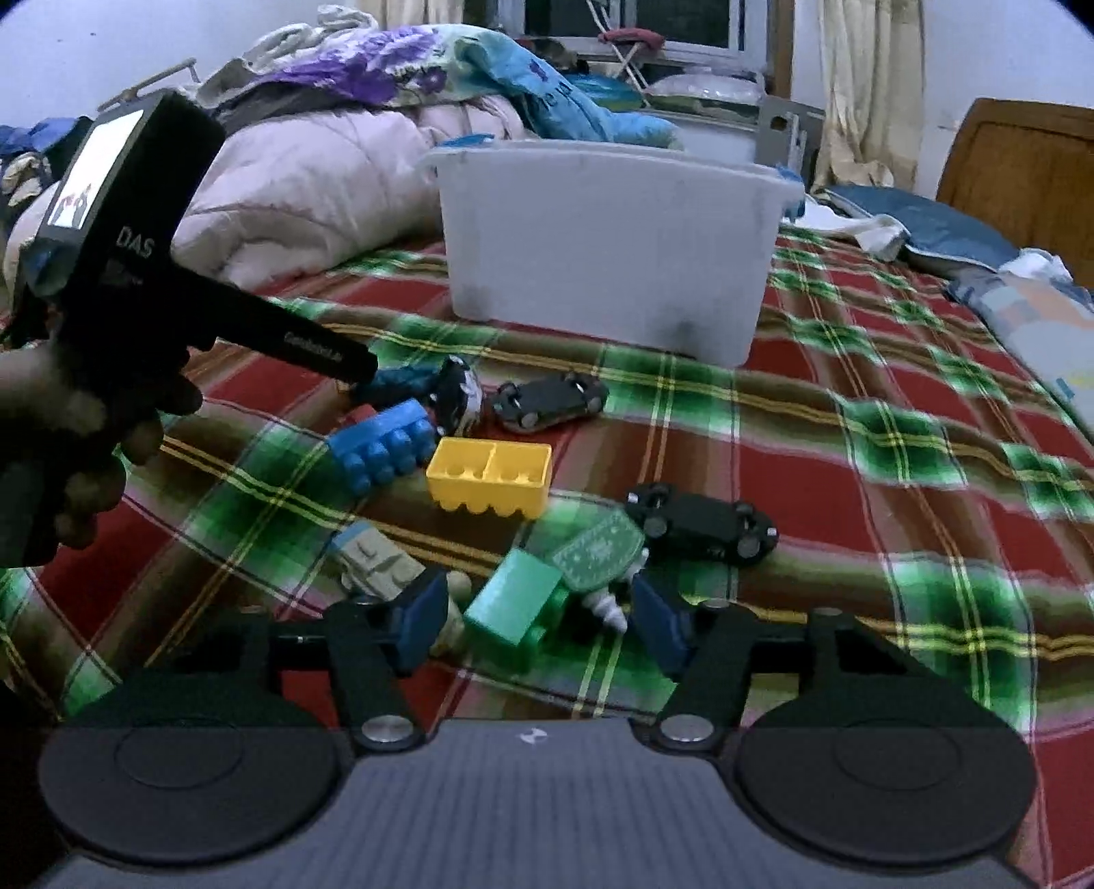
required jaw opening for the blue brick @ x=393, y=442	0.030m
object width the green toy @ x=518, y=606	0.027m
physical length of the dark toy car @ x=526, y=409	0.065m
